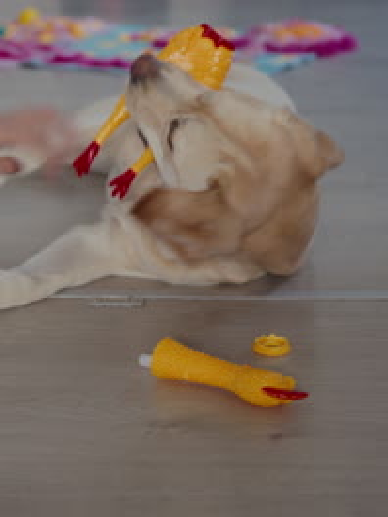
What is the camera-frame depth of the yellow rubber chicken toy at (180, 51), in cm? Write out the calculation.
Edge pixels: (212, 27), (81, 176)
True size parallel to the image plane ≈ 16.6 cm
Size in pixels = √((212 - 81)² + (176 - 27)²) = 198 px
Focal length ≈ 2450 px
Depth = focal length × true size / size in pixels = 2450 × 16.6 / 198 = 205.4 cm
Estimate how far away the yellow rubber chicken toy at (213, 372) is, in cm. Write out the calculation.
Edge pixels: (152, 349), (304, 398)
True size parallel to the image plane ≈ 12.2 cm
Size in pixels = √((304 - 152)² + (398 - 349)²) = 160 px
Depth = focal length × true size / size in pixels = 2450 × 12.2 / 160 = 186.8 cm
